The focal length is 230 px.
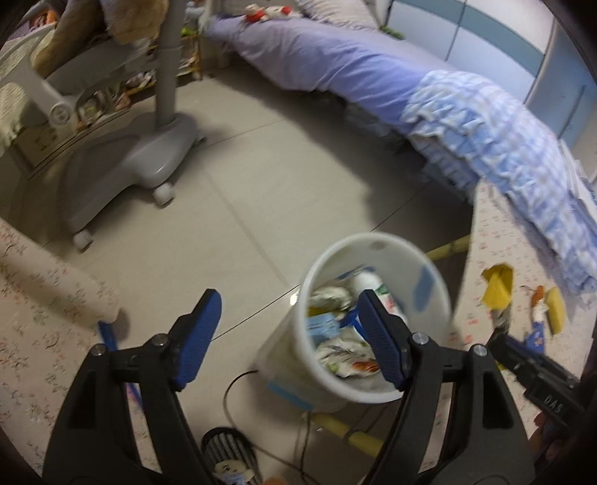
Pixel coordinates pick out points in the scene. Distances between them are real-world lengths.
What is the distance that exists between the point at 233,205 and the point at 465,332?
60.6cm

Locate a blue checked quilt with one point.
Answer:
(504, 131)

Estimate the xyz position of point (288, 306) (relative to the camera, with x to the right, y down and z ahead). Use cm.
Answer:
(-0.1, 16.2, 50.5)

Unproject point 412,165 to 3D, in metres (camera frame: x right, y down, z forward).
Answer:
(0.511, -0.287, 0.826)

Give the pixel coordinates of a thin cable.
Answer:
(226, 393)

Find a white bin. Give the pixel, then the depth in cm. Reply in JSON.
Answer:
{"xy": [437, 299], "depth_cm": 22.9}

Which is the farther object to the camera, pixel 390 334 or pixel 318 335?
pixel 318 335

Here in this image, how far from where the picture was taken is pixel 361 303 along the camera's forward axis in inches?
4.37

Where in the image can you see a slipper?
[228, 459]

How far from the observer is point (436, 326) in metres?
0.22

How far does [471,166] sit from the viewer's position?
1.216 ft

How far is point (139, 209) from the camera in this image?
1.952ft

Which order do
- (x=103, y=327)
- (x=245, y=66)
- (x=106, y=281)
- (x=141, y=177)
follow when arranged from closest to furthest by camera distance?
1. (x=103, y=327)
2. (x=106, y=281)
3. (x=141, y=177)
4. (x=245, y=66)

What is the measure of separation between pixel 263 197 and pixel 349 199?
10.34 inches

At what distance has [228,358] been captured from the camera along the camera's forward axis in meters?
0.43

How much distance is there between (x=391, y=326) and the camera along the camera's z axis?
0.08m

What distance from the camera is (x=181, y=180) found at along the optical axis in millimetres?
668

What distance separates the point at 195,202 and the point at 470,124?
2.378 ft

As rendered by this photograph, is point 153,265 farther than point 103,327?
Yes

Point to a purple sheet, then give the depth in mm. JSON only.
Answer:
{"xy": [336, 63], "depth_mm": 584}

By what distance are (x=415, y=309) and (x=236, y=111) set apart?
1.00m

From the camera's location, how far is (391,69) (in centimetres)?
48.0
